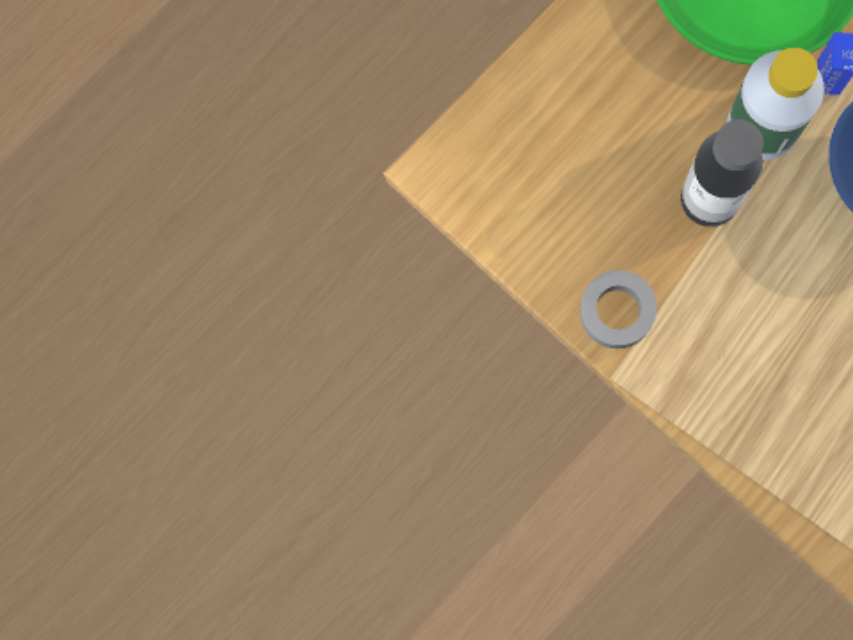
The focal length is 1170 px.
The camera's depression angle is 79 deg.
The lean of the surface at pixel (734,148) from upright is 90 deg.
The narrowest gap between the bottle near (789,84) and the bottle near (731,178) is 0.8 inches.
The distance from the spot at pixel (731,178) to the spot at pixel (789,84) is 2.9 inches.
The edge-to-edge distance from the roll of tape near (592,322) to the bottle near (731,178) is 2.4 inches.
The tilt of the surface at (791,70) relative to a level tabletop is 0 deg.
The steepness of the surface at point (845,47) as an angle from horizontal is 0 deg.
